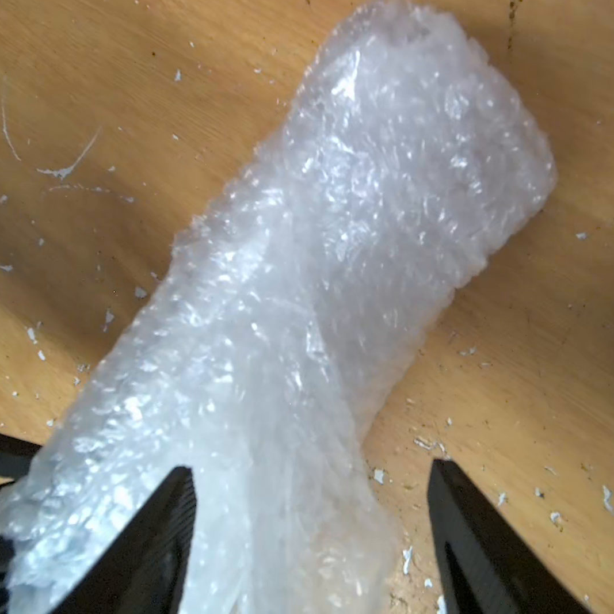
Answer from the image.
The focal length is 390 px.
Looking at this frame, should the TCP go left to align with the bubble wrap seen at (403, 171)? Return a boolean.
False

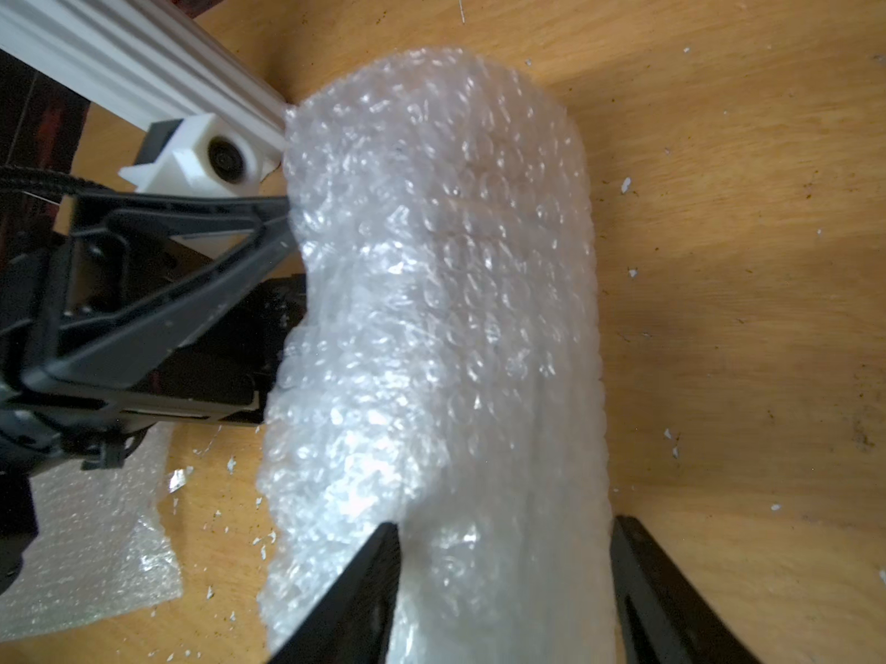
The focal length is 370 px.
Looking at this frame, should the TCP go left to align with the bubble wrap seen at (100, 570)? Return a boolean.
True

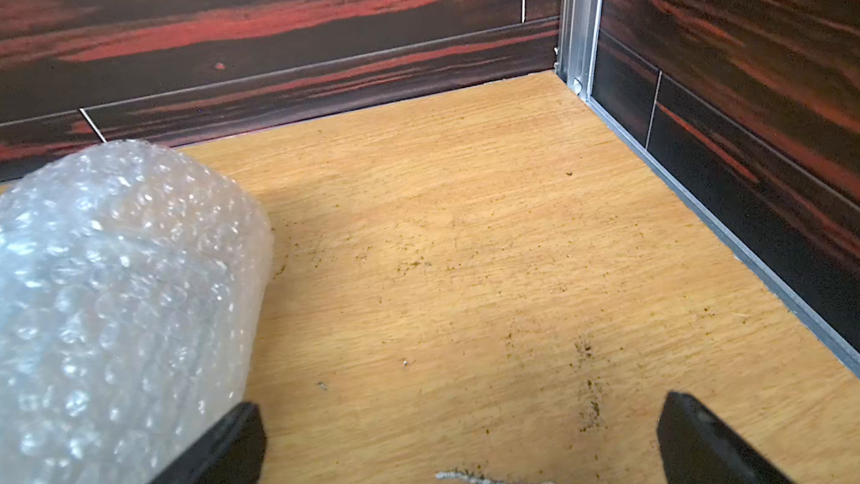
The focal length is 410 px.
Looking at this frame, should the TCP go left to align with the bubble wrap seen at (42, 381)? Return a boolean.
True

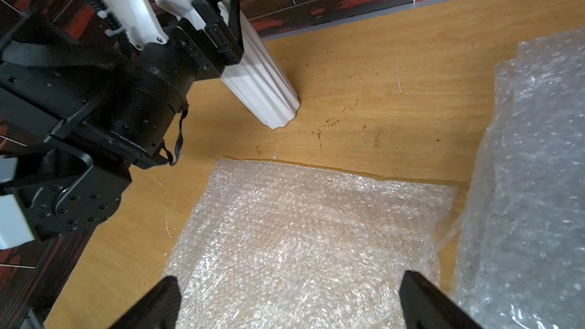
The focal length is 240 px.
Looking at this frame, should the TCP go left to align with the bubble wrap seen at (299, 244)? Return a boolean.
False

